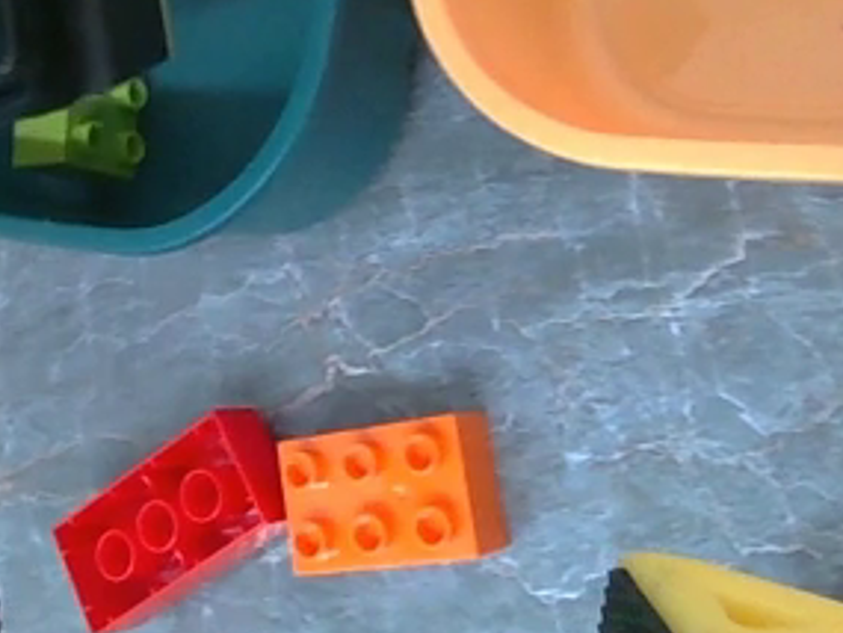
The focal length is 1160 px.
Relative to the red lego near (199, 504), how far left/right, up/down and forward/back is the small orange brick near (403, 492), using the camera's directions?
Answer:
right by 4.9 cm / up by 1.1 cm / back by 3.0 cm
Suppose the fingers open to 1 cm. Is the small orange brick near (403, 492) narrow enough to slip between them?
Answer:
nope
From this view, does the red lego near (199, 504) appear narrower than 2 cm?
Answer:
nope
